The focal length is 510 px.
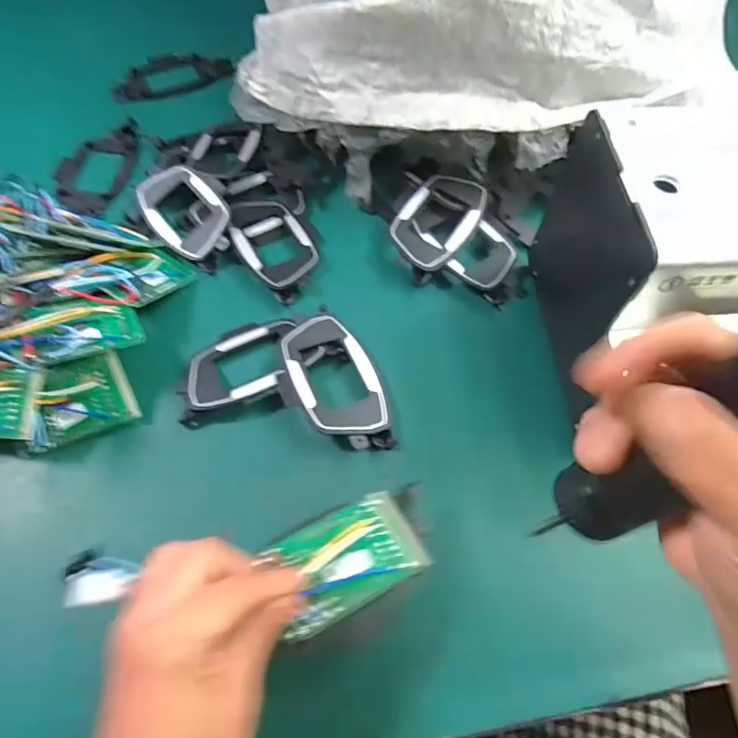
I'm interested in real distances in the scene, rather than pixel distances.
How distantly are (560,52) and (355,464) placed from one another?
1.116 feet

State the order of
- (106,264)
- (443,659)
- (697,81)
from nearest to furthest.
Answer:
(443,659)
(106,264)
(697,81)

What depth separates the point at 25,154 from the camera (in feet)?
2.797

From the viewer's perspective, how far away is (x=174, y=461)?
1.157ft

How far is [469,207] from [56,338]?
331mm

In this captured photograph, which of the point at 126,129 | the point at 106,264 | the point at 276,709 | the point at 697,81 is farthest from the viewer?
the point at 126,129

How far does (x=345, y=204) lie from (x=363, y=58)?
117mm

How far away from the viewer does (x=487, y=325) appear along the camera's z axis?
0.389m

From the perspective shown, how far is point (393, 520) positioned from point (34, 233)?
33.4 centimetres

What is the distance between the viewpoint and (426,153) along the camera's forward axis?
0.458m

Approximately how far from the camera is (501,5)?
0.355 metres

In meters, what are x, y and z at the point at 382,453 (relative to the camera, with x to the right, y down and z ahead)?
(0.010, 0.059, 0.353)

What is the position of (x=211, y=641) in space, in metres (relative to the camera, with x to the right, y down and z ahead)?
(-0.066, 0.115, 0.214)

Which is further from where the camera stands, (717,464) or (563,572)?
(563,572)

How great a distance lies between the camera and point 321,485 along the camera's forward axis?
0.357m

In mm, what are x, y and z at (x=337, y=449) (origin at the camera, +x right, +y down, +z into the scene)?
(-22, 56, 357)

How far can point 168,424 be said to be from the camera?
36.0cm

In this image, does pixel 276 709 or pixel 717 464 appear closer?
pixel 717 464

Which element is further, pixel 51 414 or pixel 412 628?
pixel 51 414

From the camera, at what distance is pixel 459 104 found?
1.334 feet

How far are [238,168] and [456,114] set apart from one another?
0.653 ft

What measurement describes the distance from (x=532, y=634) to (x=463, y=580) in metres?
0.048

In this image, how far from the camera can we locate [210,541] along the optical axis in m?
0.247
